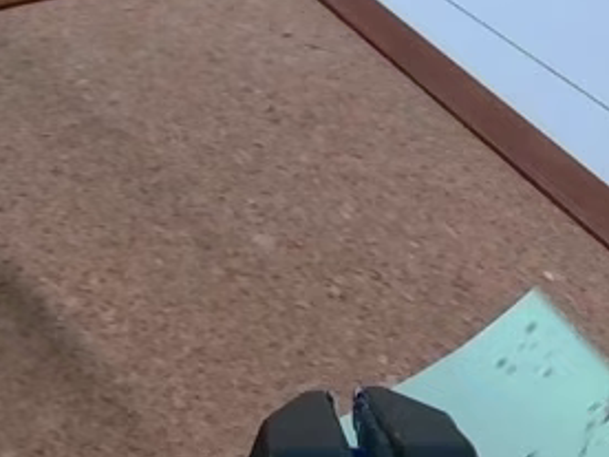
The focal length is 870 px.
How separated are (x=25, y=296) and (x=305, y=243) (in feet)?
0.235

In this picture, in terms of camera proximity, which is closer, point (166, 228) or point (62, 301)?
point (62, 301)

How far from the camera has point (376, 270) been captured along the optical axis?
8.76 inches

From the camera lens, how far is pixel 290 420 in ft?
0.274

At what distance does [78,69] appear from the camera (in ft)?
0.915

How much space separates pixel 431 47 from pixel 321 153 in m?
0.070

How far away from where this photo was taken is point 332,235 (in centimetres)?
23.1

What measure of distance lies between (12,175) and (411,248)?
0.360 ft

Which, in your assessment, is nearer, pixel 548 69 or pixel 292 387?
pixel 292 387

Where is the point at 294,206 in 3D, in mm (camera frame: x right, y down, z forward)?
(-3, -5, 238)

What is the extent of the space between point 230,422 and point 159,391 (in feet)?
0.057

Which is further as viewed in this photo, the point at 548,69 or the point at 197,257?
the point at 548,69

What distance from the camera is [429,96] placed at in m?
0.285

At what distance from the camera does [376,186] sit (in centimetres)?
24.8

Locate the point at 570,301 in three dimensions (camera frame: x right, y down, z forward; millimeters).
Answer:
(66, 19, 221)

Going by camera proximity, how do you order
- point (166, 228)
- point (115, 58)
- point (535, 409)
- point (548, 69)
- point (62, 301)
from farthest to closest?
point (548, 69)
point (115, 58)
point (166, 228)
point (62, 301)
point (535, 409)

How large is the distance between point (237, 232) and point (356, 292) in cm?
3.6

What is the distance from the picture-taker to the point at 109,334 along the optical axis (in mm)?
198

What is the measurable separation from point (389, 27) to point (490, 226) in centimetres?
10.0

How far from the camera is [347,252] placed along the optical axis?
8.92 inches

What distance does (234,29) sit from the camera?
0.305 meters

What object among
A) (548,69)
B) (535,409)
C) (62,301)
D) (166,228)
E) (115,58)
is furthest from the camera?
(548,69)

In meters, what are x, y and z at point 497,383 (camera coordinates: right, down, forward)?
(0.041, 0.033, 0.184)
